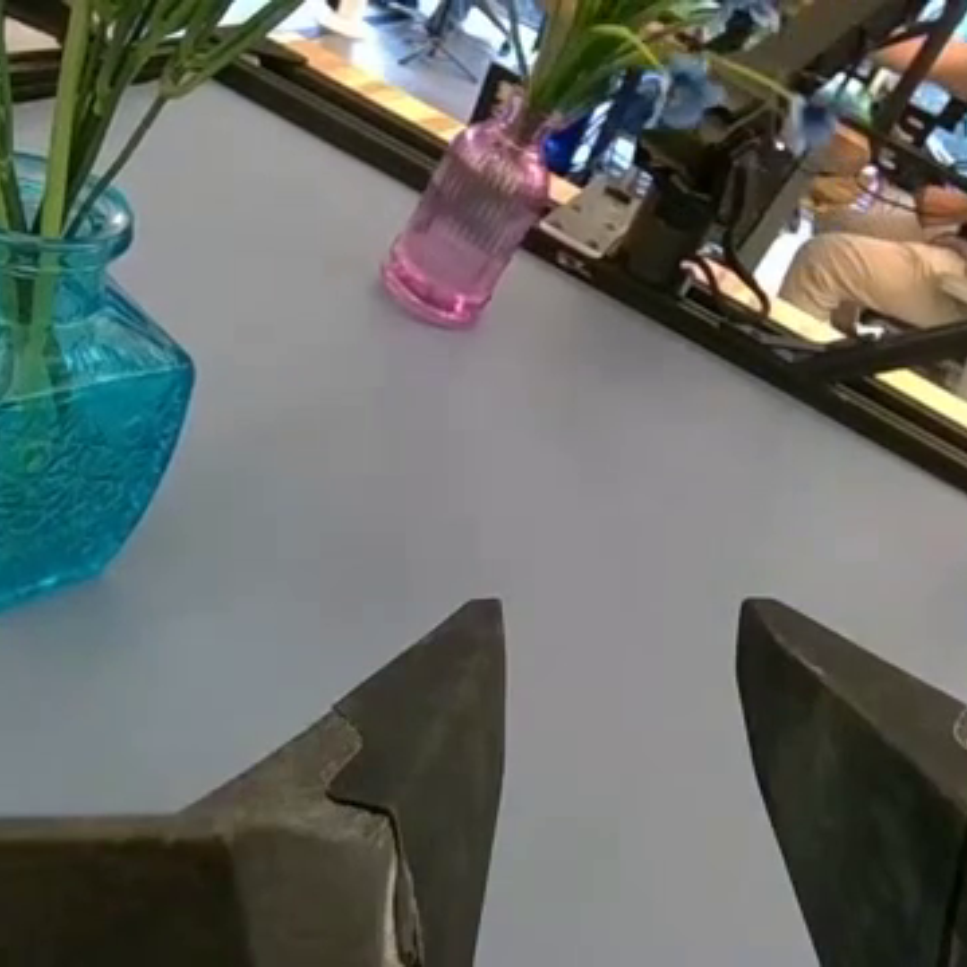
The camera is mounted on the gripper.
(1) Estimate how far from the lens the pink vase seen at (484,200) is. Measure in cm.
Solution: approx. 45.1 centimetres
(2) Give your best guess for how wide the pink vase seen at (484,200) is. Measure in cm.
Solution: approx. 5.6 centimetres
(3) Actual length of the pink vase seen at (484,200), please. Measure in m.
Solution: approx. 0.119 metres
